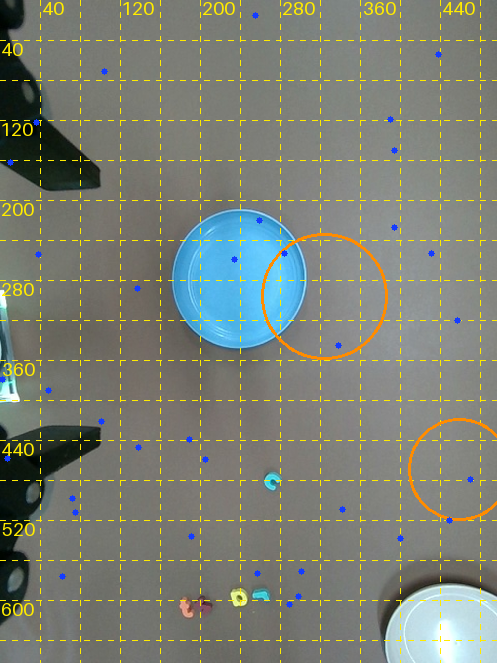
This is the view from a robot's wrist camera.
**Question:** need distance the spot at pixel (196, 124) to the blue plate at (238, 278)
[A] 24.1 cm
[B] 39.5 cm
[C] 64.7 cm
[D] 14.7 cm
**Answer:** [A] 24.1 cm

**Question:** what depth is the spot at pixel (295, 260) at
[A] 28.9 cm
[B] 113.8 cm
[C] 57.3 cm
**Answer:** [C] 57.3 cm

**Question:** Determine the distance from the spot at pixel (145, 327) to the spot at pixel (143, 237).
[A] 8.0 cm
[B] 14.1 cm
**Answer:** [B] 14.1 cm

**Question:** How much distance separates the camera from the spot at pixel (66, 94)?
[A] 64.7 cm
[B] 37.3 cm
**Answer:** [A] 64.7 cm

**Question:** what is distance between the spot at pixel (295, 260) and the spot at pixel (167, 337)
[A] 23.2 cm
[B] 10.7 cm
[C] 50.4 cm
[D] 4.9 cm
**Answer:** [A] 23.2 cm

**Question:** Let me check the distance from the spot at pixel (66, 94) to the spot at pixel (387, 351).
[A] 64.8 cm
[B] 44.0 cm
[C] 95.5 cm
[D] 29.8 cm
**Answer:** [A] 64.8 cm

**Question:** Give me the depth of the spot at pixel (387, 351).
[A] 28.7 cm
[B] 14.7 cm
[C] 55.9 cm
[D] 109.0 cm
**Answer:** [C] 55.9 cm

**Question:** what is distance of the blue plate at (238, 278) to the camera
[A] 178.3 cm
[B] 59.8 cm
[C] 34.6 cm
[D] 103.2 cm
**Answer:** [B] 59.8 cm

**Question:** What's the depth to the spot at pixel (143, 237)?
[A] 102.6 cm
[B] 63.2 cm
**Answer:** [B] 63.2 cm

